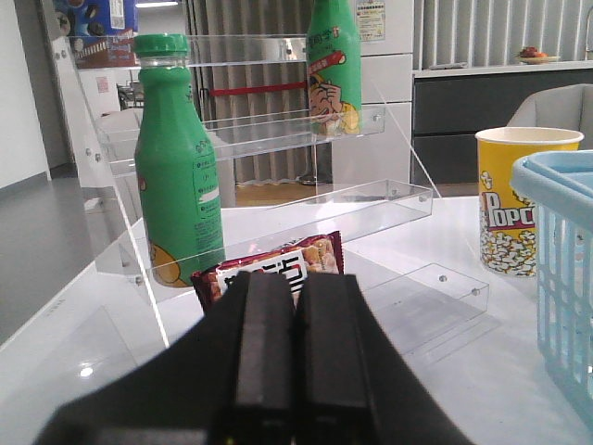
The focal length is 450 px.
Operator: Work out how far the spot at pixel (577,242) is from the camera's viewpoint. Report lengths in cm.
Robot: roughly 31.1 centimetres
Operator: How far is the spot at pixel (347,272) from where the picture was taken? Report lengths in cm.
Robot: roughly 62.8 centimetres
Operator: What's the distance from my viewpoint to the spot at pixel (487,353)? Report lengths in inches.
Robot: roughly 17.2 inches
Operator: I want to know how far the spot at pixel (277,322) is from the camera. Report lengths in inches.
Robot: roughly 3.7 inches
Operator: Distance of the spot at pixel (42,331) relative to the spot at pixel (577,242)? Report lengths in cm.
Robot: roughly 53.7 centimetres
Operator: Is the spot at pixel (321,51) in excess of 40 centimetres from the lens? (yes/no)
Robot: yes
